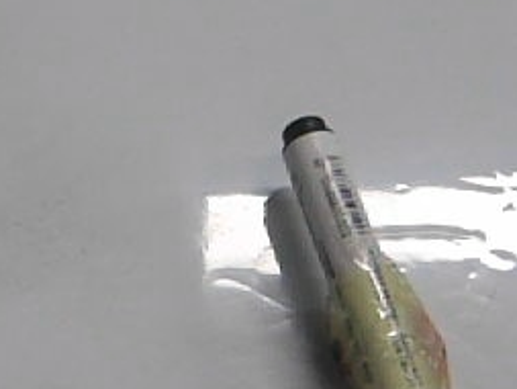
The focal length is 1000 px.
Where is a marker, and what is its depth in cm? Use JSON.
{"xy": [389, 347], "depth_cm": 25.7}
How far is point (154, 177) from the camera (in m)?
0.306
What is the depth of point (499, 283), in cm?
29.3
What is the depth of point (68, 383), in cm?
27.8
